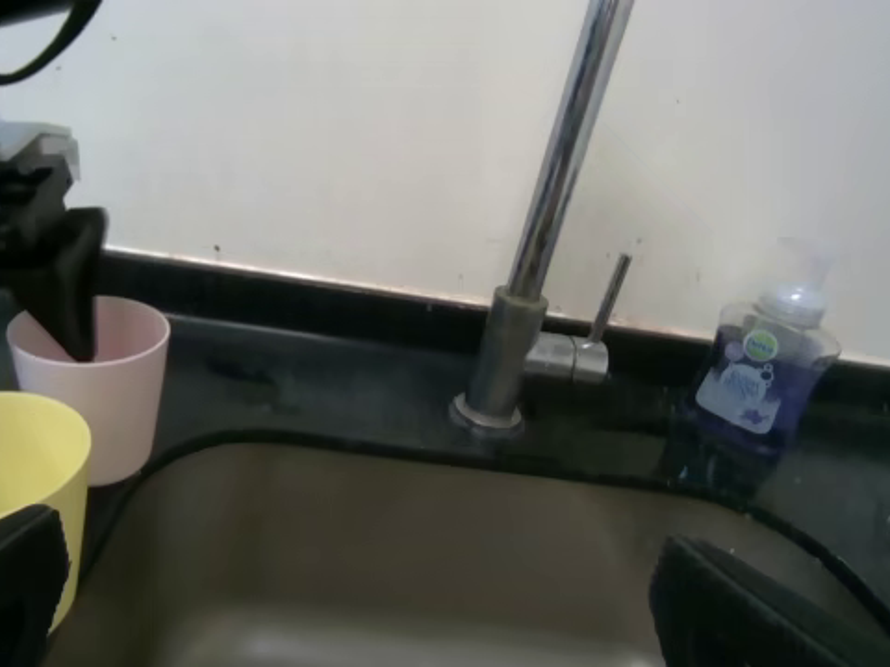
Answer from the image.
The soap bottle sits 0.44 metres from the gripper's fingertips.
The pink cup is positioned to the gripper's left.
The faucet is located 0.33 metres from the end effector's fingertips.
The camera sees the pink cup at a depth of 0.29 metres.
